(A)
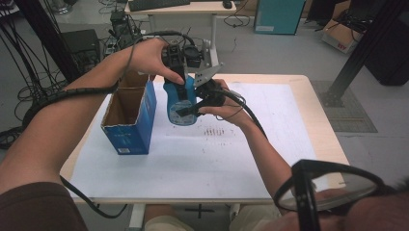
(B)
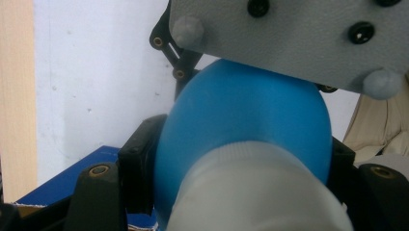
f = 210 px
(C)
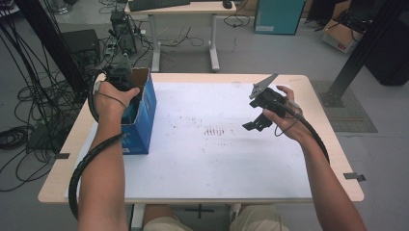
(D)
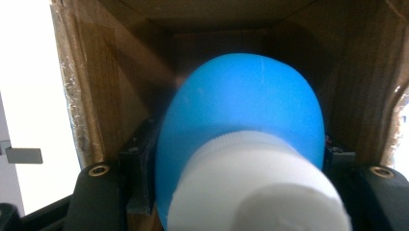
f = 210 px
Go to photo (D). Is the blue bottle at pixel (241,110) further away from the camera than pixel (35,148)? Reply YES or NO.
NO

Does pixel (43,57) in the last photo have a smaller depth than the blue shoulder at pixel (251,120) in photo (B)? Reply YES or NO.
NO

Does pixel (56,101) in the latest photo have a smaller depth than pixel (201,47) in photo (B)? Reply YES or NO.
NO

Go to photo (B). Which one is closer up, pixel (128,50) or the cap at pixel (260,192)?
The cap at pixel (260,192)

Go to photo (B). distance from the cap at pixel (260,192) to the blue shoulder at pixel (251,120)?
About 2.6 centimetres

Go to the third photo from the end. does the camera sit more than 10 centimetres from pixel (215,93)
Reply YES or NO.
NO

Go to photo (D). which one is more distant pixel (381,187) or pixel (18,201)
Pixel (18,201)

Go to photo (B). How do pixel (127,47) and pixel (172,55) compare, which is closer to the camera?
Pixel (172,55)

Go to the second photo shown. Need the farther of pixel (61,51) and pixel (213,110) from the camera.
Pixel (61,51)

